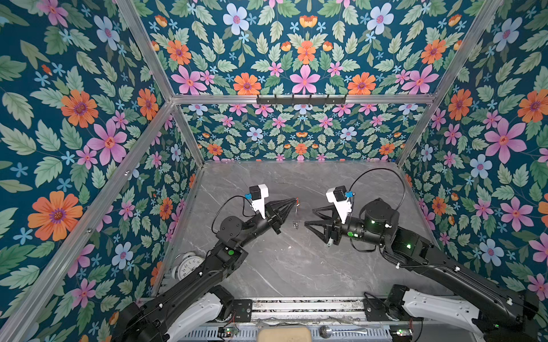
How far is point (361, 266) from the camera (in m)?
0.86
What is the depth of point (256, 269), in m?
0.85
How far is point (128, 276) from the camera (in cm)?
73.8
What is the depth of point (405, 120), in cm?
106.2
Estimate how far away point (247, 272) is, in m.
0.85
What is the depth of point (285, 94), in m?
0.95
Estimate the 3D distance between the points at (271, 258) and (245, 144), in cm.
62.9
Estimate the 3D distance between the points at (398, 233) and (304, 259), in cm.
46.3
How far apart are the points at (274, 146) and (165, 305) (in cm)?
89.9
